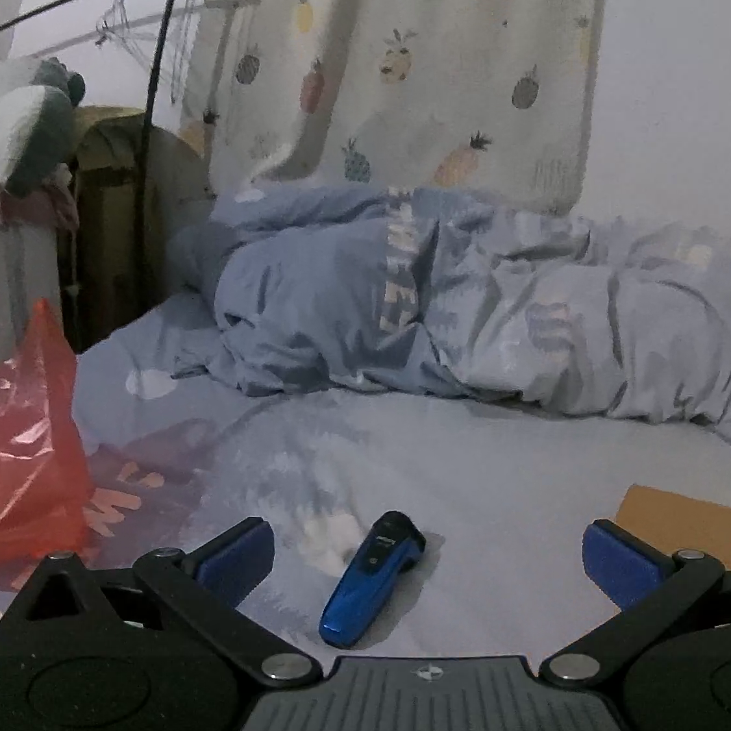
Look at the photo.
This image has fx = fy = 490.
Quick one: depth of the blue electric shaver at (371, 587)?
approximately 0.355 m
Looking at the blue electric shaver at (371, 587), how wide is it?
approximately 0.042 m
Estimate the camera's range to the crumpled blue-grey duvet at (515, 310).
approximately 0.733 m
